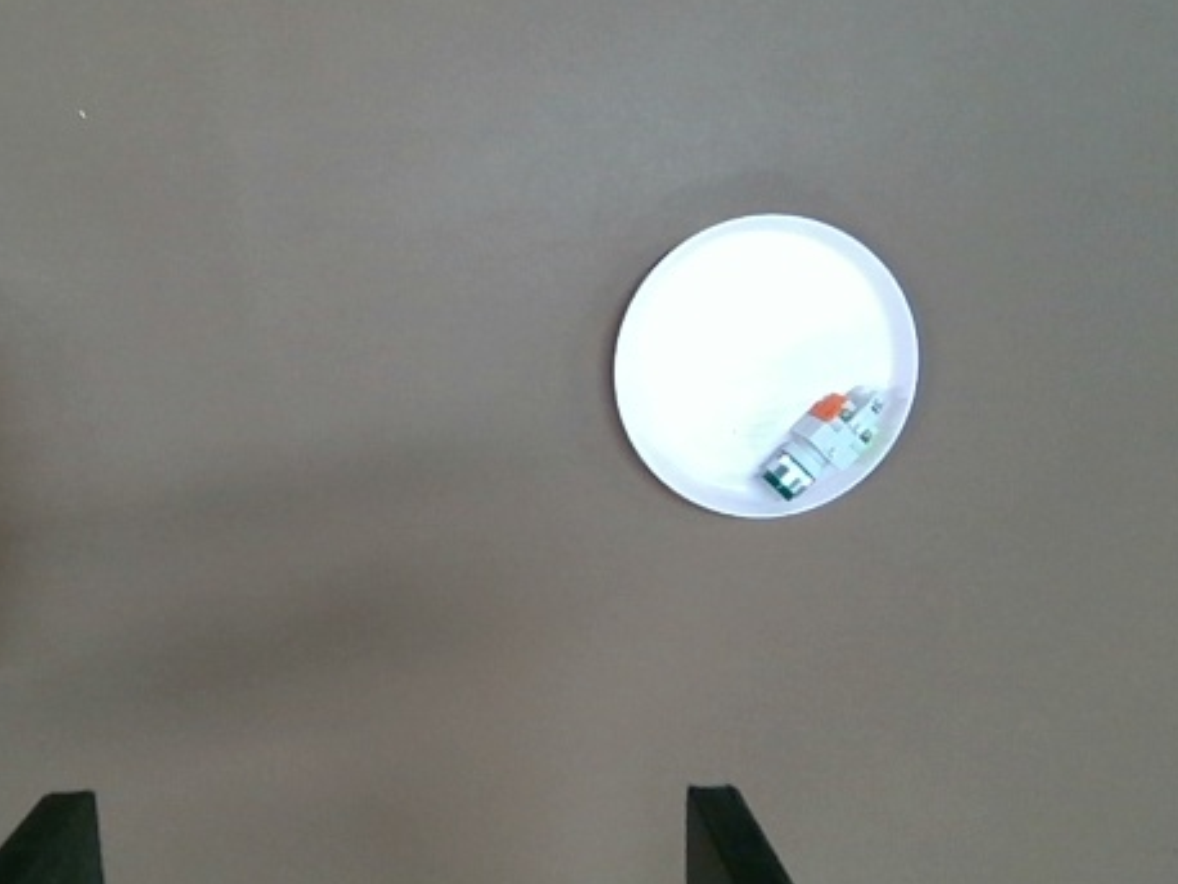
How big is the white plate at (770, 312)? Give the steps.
True size ≈ 18.5 cm
Edge pixels: (766, 217), (766, 517)
Apparent size = 517 - 217 = 300 px
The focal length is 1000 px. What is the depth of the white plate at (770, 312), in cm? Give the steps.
Distance from the camera = focal length * true size / apparent size = 1000 * 18.5 / 300 = 61.7 cm
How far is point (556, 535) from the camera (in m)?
0.64
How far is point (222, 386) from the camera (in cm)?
62.8
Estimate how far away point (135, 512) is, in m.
0.64
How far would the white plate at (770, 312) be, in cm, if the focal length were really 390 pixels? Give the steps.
Distance from the camera = focal length * true size / apparent size = 390 * 18.5 / 300 = 24.1 cm
